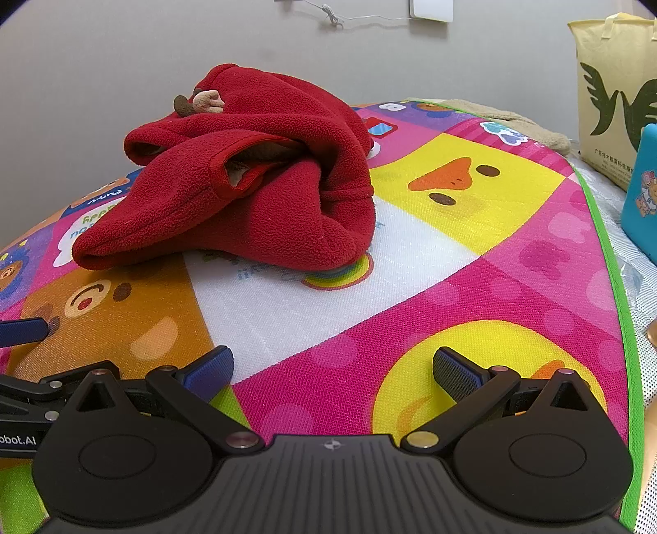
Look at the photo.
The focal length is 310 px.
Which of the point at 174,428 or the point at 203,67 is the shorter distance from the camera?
point at 174,428

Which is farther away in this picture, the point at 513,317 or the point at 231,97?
point at 231,97

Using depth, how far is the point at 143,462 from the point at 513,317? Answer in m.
0.195

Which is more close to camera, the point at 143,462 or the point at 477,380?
point at 143,462

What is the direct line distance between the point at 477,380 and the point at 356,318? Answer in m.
0.091

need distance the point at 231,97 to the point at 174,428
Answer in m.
0.267

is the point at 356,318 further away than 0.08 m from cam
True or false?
true

